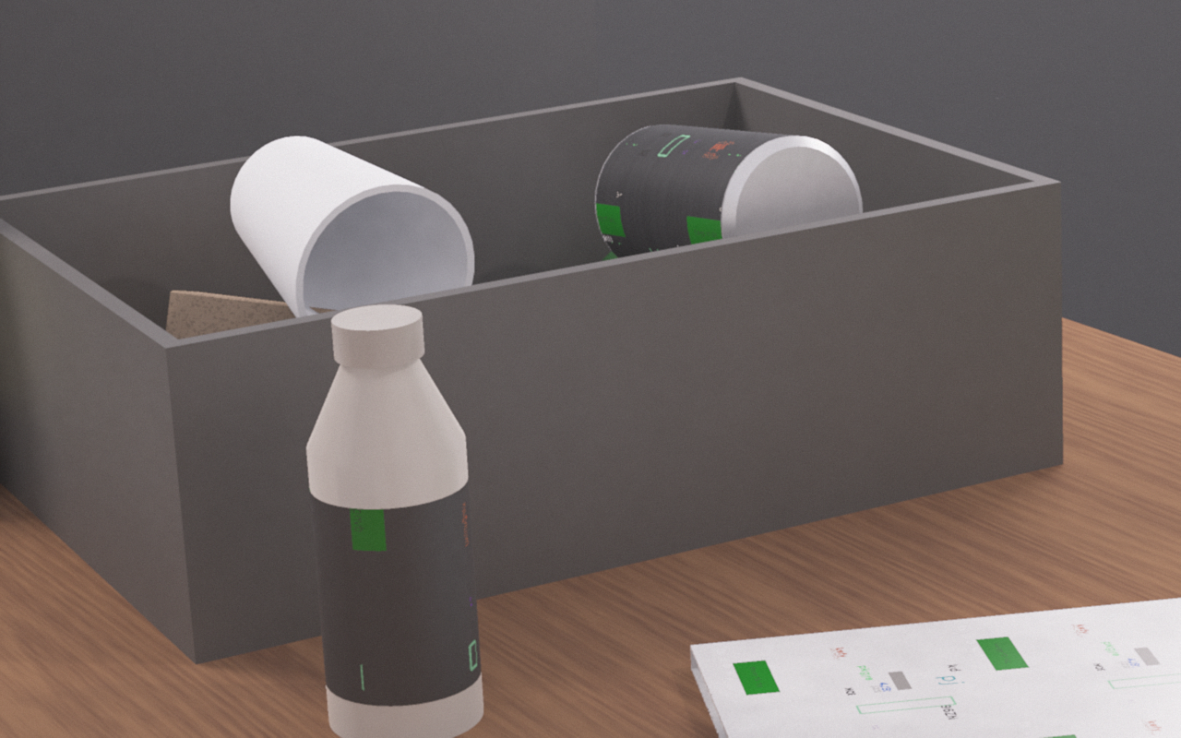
Seen from the camera, the cup located at (358,242) lies further off than the bottle located at (393,539) by about 268 mm.
Seen from the camera, the can located at (716,186) lies further off than point (774,673) by about 192 mm.
The segment joining the can located at (716,186) and the bottle located at (393,539) has a length of 291 mm.
The Euclidean distance from point (434,308) to the cup located at (358,242) measures 165 mm.
Going straight from point (774,673) to point (651,458) covers 151 mm.
From where the picture was taken, point (434,308) is about 1154 mm away.
Point (539,274) appears at a camera distance of 1177 mm.
